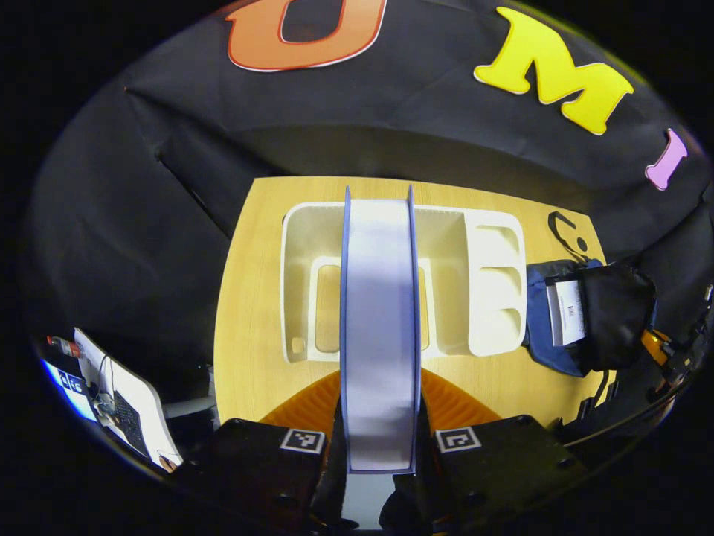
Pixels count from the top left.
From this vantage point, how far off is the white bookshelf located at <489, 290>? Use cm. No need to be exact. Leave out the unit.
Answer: 28
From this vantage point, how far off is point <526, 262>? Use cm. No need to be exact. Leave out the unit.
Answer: 47
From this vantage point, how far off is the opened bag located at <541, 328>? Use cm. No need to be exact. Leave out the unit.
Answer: 39
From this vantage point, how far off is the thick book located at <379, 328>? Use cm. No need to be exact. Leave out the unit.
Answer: 11
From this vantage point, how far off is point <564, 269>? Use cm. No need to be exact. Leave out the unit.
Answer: 41
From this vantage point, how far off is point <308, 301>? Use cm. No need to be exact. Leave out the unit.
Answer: 42
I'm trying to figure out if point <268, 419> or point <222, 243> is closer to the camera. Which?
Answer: point <268, 419>
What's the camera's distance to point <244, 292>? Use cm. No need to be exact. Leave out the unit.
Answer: 43
